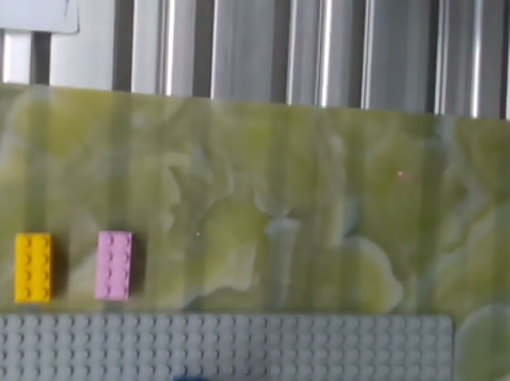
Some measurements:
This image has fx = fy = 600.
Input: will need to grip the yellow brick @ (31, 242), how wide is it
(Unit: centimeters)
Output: ~1.6 cm.
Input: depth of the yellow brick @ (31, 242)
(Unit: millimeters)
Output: ~285 mm.
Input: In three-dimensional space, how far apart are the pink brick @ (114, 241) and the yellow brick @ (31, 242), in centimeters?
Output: ~3.9 cm.
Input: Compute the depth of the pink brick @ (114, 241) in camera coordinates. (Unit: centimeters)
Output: ~28.9 cm.
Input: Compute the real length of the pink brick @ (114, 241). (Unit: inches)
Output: ~1.3 in.
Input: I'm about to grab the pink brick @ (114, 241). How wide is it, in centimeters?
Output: ~1.5 cm.
